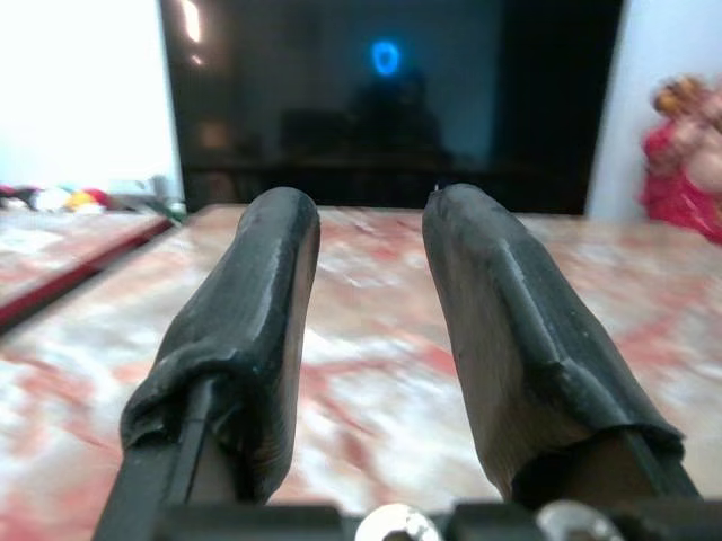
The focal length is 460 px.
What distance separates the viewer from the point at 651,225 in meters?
0.81

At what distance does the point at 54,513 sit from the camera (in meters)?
0.23

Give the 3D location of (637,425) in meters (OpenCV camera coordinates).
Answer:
(0.039, 0.022, 0.061)

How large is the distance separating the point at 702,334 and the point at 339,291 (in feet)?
1.17

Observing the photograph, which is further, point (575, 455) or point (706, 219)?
point (706, 219)

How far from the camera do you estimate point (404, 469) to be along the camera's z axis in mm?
261

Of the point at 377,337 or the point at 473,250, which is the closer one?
the point at 473,250

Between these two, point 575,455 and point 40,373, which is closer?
point 575,455

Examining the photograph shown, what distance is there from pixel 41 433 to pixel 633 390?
0.34m

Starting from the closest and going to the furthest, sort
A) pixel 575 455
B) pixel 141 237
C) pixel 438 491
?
pixel 575 455, pixel 438 491, pixel 141 237

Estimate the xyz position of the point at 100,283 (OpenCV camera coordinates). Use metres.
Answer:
(-0.292, 0.023, 0.508)

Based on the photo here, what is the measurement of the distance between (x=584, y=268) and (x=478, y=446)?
0.57m

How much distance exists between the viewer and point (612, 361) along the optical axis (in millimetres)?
67

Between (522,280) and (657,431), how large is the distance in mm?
28

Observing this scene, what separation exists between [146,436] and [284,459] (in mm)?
23

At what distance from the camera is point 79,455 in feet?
0.88

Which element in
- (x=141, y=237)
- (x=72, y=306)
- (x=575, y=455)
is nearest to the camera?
(x=575, y=455)

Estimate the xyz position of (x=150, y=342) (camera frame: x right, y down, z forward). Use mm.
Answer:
(-183, 70, 394)

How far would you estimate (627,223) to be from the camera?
0.81 meters

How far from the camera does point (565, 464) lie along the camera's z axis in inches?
2.75

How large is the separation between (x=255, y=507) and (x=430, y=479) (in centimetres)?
23.1

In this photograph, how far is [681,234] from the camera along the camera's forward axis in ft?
2.62

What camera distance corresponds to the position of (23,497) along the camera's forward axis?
0.789 ft
